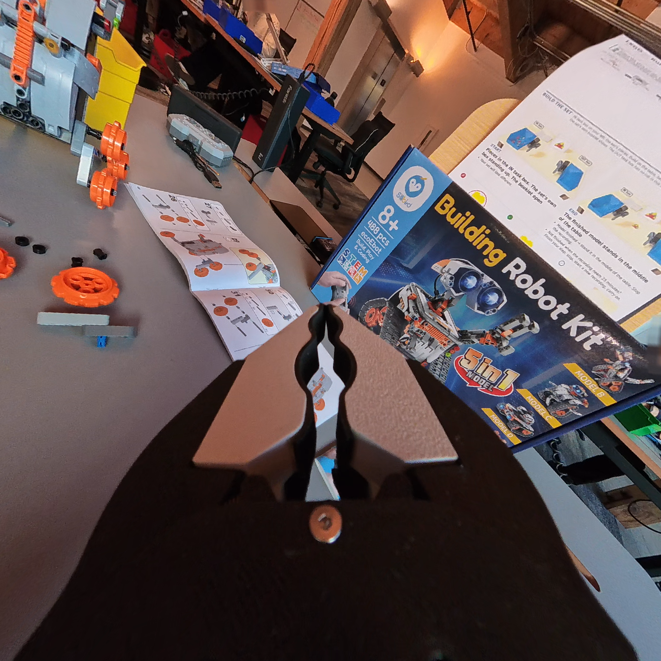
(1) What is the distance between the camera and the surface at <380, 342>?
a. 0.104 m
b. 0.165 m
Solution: a
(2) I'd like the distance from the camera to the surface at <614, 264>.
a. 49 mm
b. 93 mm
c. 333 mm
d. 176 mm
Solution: c
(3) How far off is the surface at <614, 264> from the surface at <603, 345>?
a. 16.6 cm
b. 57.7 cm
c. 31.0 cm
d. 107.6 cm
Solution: a
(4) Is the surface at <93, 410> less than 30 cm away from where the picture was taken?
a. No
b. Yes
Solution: b
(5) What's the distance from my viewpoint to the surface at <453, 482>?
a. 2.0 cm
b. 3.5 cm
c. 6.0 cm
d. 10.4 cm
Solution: c
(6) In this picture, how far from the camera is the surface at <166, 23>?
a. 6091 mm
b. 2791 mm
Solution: b
